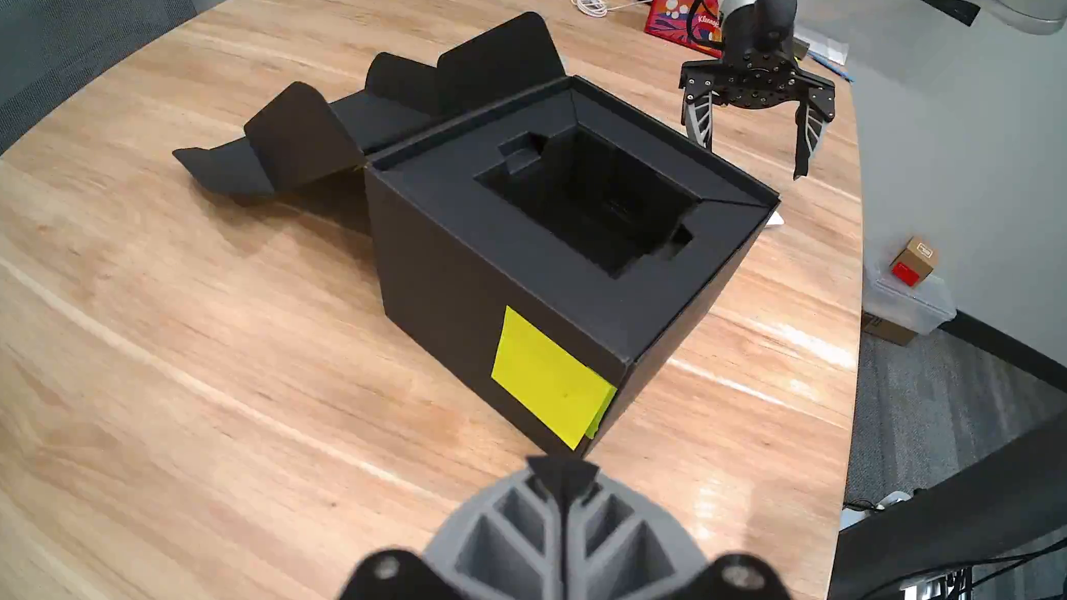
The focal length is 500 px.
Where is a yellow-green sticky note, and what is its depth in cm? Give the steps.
Position in the image: (557, 389)
Endpoints: (498, 345), (598, 422)
Size in the image = √((598 - 498)² + (422 - 345)²) = 126 px
Actual size ≈ 8.2 cm
Distance from the camera = focal length · actual size / size in the image = 500 · 8.2 / 126 = 32.5 cm
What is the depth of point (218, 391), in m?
0.354
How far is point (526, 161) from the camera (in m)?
0.377
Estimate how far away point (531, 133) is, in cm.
37.9
